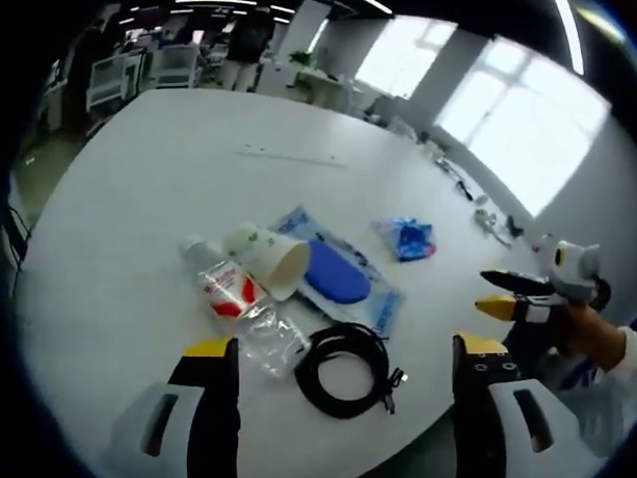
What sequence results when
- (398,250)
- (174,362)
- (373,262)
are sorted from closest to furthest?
(174,362)
(373,262)
(398,250)

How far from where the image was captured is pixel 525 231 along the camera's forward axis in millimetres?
1474

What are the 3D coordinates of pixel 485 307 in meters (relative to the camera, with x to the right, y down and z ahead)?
(0.184, 0.075, 0.184)

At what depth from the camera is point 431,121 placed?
2238mm

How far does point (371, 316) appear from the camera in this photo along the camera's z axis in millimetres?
266

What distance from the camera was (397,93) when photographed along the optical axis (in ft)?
8.952

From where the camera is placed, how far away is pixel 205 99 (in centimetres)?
60.6

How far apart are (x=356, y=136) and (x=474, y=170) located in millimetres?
1950

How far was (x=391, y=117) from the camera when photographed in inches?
81.51

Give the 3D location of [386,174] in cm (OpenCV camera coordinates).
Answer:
(20.8, -20.5, 64.5)

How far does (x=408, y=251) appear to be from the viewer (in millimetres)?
397

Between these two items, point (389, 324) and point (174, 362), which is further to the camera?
point (389, 324)

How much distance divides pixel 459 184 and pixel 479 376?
1.250 meters

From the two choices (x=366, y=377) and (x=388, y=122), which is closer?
(x=366, y=377)

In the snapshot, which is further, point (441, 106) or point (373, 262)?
point (441, 106)

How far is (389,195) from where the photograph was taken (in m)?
0.548

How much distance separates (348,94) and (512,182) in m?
2.445

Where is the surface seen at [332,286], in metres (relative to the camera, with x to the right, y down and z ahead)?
(0.017, 0.061, 0.278)

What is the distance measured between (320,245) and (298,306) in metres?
0.101

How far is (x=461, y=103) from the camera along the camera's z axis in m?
1.883

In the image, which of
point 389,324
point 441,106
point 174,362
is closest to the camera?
point 174,362

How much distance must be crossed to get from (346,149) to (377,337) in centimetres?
59.0

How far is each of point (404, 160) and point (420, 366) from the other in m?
0.842
